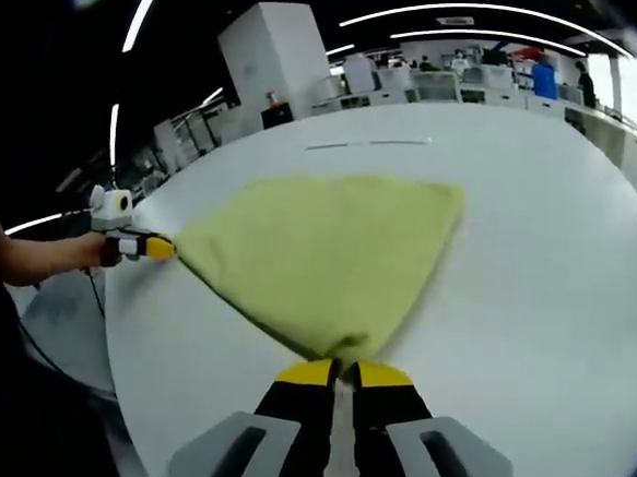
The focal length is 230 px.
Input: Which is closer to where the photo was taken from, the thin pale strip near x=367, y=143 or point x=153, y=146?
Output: That's the thin pale strip near x=367, y=143.
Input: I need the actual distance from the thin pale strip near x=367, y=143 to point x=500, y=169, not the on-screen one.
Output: I get 0.264 m.
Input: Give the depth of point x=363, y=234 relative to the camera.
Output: About 0.178 m from the camera.
